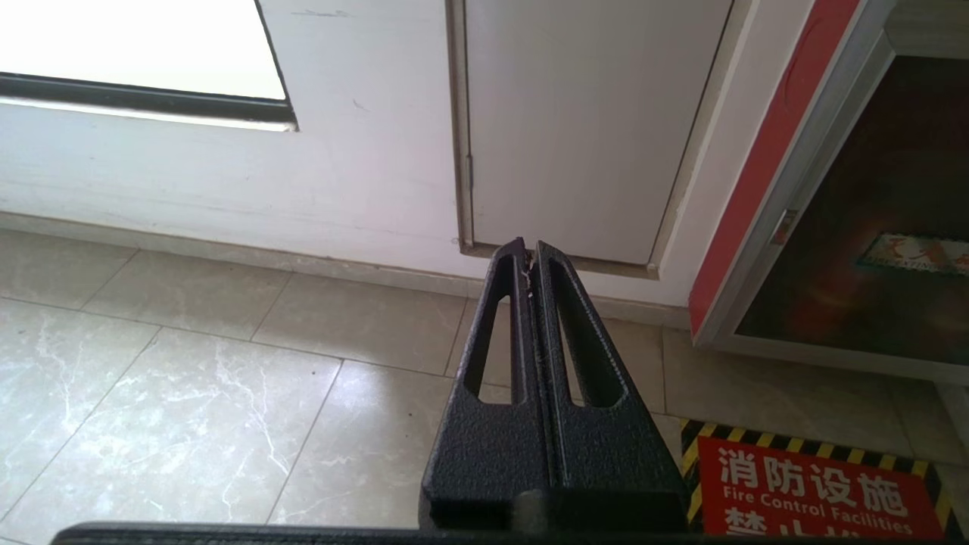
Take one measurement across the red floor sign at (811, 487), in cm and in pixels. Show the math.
Physical size ≈ 51.0 cm
Edge pixels: (701, 485), (925, 490)
Size in the image = √((925 − 701)² + (490 − 485)²) = 224 px
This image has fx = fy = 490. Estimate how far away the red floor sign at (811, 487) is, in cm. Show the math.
Depth = focal length × physical size / size in the image = 490 × 51.0 / 224 = 111.6 cm
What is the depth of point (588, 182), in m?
1.21
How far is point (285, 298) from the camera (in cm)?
153.3
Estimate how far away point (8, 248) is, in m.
1.69
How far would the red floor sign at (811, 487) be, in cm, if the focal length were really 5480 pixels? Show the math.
Depth = focal length × physical size / size in the image = 5480 × 51.0 / 224 = 1247.7 cm
